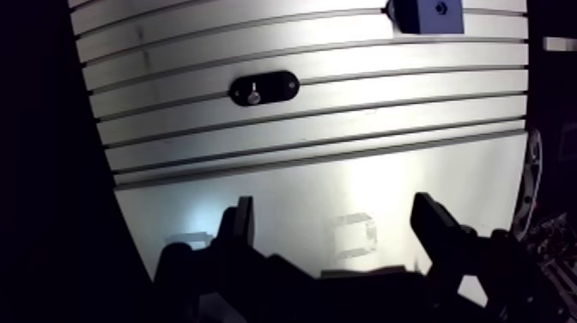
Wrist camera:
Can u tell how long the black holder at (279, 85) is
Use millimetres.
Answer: 109
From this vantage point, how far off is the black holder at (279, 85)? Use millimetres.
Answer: 474
